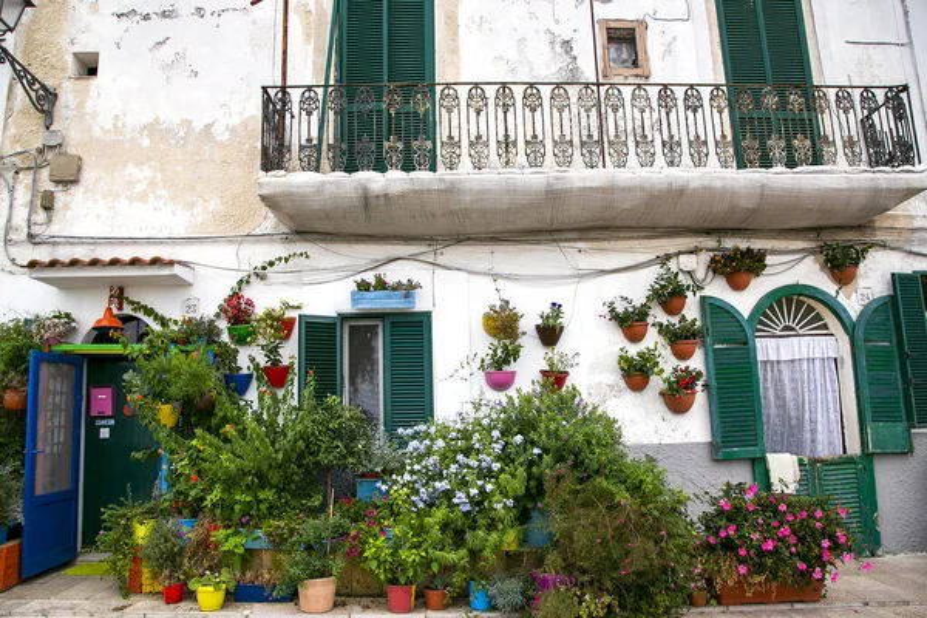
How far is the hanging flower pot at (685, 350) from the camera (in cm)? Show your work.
Edges: (668, 344), (698, 344)
True size ≈ 34.4 cm
Apparent size = 698 - 668 = 30 px
Focal length ≈ 710 px
Depth = focal length * true size / apparent size = 710 * 34.4 / 30 = 814.1 cm
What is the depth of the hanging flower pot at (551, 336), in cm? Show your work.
Edges: (535, 327), (564, 327)
True size ≈ 32.8 cm
Apparent size = 564 - 535 = 29 px
Depth = focal length * true size / apparent size = 710 * 32.8 / 29 = 803.0 cm
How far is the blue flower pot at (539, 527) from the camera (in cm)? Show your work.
Edges: (537, 510), (537, 548)
True size ≈ 34.0 cm
Apparent size = 548 - 510 = 38 px
Depth = focal length * true size / apparent size = 710 * 34.0 / 38 = 635.3 cm
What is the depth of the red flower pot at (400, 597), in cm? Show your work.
Edges: (386, 599), (414, 599)
True size ≈ 24.5 cm
Apparent size = 414 - 386 = 28 px
Depth = focal length * true size / apparent size = 710 * 24.5 / 28 = 621.2 cm
